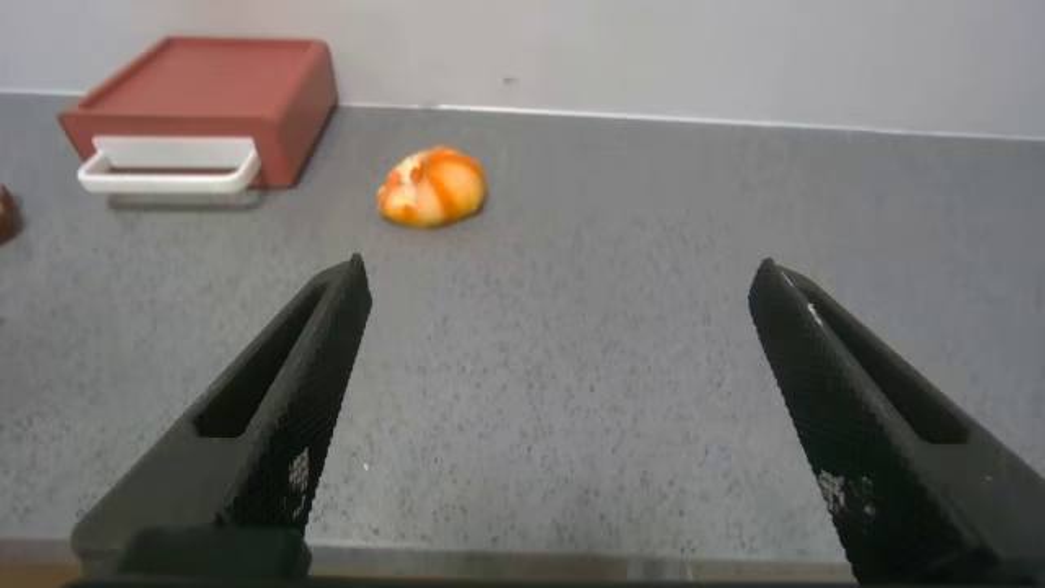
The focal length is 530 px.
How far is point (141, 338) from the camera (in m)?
0.395
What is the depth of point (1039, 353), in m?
0.411
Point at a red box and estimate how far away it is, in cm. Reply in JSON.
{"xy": [208, 87], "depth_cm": 55.0}
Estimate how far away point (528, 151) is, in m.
0.621
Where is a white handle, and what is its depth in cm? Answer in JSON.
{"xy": [124, 152], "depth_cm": 50.2}
